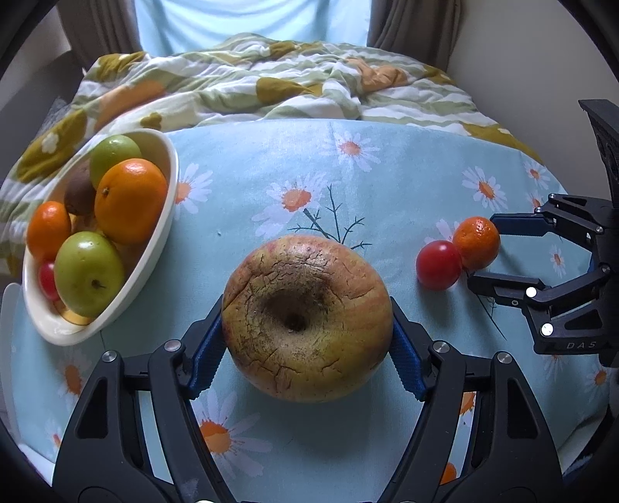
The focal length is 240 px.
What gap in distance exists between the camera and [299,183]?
0.589ft

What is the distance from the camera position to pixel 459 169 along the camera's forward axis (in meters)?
0.199

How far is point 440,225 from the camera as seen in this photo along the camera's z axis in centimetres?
16.6

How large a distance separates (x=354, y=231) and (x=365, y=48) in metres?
1.125

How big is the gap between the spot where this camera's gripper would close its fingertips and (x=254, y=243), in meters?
0.052

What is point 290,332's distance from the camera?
3.05 inches

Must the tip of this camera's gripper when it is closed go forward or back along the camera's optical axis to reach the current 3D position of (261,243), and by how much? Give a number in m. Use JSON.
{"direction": "forward", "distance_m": 0.024}

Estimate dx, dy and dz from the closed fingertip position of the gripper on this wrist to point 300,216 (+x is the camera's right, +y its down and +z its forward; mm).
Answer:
(-5, -49, 35)

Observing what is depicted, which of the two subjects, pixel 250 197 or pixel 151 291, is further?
pixel 250 197

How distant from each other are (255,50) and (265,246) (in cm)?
98.7

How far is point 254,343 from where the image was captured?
7.5 centimetres

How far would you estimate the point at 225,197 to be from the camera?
0.172m

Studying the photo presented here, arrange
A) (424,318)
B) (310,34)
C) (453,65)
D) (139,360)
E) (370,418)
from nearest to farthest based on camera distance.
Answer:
(139,360) → (370,418) → (424,318) → (453,65) → (310,34)

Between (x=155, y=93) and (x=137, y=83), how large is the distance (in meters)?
0.080

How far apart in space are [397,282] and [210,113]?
59.7 cm

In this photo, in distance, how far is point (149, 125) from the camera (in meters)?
0.473

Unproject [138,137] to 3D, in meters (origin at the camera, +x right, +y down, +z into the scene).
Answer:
(-0.156, -0.091, 0.165)

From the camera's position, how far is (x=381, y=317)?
7.8cm

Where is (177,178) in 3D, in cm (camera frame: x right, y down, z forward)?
(-8.5, -3.7, 13.6)

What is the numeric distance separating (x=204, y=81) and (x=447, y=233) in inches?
30.95

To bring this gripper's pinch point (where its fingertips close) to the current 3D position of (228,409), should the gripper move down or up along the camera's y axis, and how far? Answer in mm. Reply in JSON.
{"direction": "down", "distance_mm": 63}

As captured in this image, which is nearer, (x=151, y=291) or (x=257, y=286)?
(x=257, y=286)

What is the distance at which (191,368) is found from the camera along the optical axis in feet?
0.206

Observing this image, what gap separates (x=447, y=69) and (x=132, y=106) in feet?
4.696

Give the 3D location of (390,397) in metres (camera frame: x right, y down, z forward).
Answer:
(0.047, 0.093, 0.108)

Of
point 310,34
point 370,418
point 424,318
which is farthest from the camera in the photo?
point 310,34

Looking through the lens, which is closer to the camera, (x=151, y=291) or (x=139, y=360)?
(x=139, y=360)
